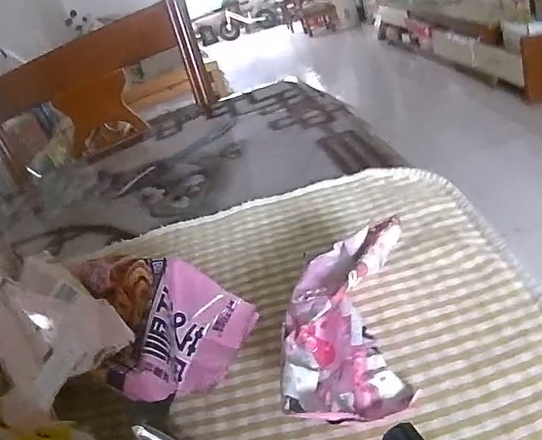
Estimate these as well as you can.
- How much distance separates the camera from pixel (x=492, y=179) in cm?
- Maybe 175.7 cm.
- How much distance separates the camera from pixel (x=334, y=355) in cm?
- Maybe 23.1 cm.
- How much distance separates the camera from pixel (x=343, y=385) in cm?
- Maybe 22.0 cm.
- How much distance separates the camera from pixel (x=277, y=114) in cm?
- Maybe 62.8 cm.
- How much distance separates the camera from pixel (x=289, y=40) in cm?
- Maybe 485.2 cm.
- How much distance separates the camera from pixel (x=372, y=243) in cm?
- Maybe 27.2 cm.
